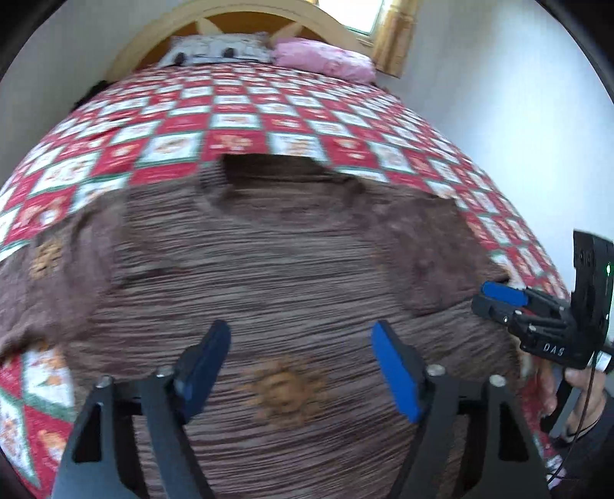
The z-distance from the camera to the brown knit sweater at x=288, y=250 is 20.7 centimetres.
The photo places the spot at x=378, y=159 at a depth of 37.3 centimetres.
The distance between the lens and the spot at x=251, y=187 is 24.8 centimetres.
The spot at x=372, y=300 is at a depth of 19.2 centimetres.
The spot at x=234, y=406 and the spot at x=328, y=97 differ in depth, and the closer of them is the spot at x=234, y=406.
